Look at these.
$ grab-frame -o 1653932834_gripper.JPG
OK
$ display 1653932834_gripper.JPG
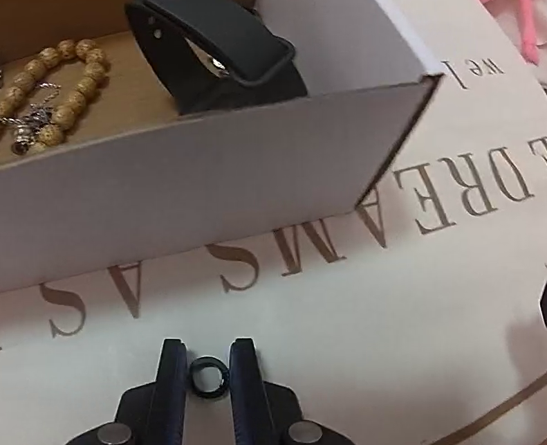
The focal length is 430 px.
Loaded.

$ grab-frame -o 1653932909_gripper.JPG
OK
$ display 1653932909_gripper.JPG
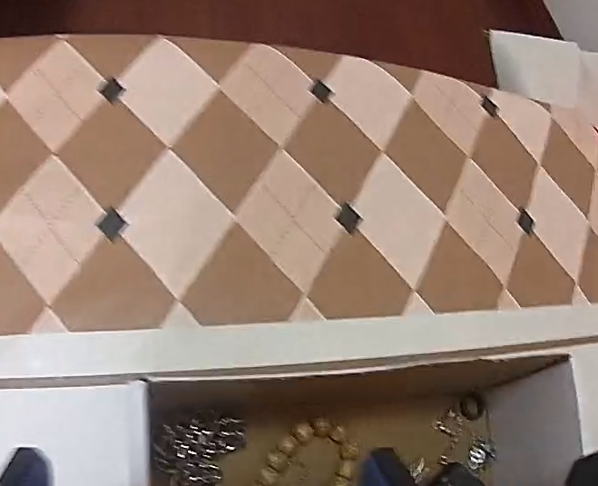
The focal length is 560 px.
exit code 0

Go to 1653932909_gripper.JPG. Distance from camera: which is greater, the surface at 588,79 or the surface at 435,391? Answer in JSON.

{"estimate": "surface at 588,79"}

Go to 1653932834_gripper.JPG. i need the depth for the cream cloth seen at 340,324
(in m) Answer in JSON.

{"estimate_m": 0.14}

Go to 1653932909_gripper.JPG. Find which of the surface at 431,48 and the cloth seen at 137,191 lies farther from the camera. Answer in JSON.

{"estimate": "surface at 431,48"}

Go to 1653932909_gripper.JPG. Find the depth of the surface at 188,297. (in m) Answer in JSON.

{"estimate_m": 0.26}

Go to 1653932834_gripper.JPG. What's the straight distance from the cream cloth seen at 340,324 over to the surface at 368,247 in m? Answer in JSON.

{"estimate_m": 0.03}

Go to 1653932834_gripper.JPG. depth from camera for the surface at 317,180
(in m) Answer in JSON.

{"estimate_m": 0.12}

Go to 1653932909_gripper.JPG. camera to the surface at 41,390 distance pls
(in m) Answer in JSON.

{"estimate_m": 0.22}

